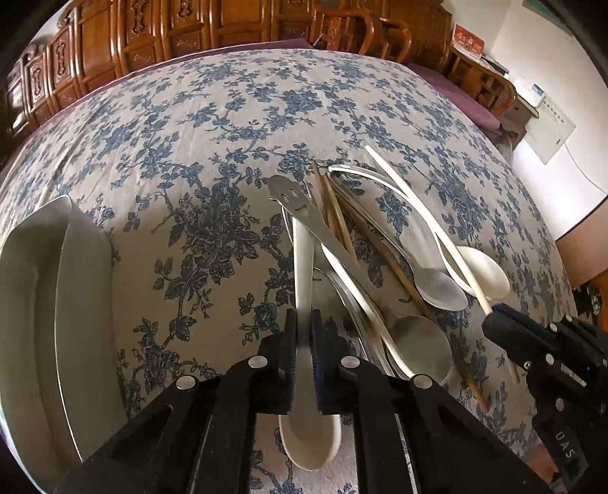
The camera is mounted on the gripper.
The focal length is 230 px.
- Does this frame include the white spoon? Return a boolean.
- true
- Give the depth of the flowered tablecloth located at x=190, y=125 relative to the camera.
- 19.8 cm
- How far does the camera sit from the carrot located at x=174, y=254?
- not found
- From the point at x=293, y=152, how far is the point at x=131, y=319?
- 18.1 cm
